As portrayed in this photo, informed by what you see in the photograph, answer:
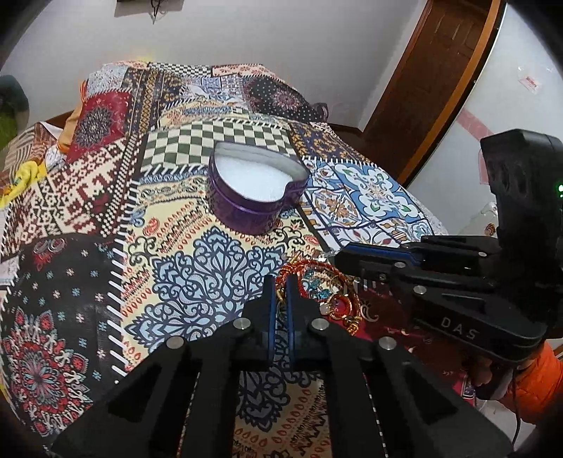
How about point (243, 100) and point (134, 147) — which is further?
point (243, 100)

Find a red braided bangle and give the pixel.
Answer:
(299,270)

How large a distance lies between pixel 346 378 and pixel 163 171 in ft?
0.76

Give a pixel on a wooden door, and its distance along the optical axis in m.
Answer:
[433, 70], 1.129 m

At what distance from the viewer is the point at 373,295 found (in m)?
0.15

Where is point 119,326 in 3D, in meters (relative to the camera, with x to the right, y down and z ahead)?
(-0.105, 0.064, 0.098)

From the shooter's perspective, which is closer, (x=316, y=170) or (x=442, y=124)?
(x=316, y=170)

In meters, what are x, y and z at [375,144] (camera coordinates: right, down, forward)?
(0.928, -0.818, 1.891)

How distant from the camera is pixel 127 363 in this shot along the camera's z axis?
8.7cm

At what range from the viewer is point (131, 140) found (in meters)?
0.21

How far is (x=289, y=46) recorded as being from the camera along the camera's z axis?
1.12m

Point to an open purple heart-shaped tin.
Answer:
(253, 197)

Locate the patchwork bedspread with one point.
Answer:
[197,268]

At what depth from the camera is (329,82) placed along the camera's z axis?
1510mm

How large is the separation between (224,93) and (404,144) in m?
1.69

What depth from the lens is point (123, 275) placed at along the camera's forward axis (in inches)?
4.86

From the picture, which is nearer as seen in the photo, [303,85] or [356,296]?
[356,296]

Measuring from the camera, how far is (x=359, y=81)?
1.58 metres

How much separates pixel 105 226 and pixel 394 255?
0.23 m

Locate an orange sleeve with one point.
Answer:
(535, 384)

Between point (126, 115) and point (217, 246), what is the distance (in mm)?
481

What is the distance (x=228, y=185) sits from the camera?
157mm
